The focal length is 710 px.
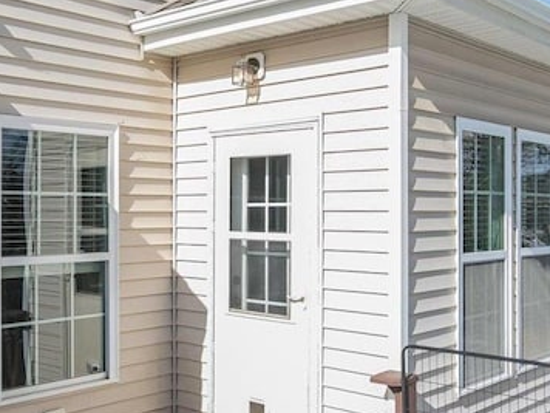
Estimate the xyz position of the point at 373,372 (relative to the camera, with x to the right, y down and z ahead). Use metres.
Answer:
(0.58, 0.98, 4.23)

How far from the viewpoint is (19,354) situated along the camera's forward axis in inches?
172

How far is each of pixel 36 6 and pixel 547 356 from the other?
472cm

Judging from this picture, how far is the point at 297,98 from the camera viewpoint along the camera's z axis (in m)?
4.61

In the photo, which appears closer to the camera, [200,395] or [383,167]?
[383,167]

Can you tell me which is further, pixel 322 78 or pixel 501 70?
pixel 501 70

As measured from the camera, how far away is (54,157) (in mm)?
4590

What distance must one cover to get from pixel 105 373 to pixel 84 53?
2.23 metres

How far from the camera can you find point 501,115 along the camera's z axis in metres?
5.30

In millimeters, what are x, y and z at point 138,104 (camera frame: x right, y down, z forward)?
(-1001, -744, 5113)

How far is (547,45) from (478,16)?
1.06m

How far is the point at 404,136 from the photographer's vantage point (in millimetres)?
4205

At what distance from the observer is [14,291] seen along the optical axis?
4343 millimetres

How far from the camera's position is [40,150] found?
14.8 ft

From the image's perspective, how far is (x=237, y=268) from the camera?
4955mm

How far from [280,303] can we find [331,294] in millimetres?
447

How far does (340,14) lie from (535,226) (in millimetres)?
2618

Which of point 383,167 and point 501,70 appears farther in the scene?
point 501,70

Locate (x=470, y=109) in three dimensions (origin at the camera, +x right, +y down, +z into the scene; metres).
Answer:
(1.31, -0.66, 4.92)

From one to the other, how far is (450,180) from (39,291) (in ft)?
9.08

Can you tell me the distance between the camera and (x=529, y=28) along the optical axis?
4902mm
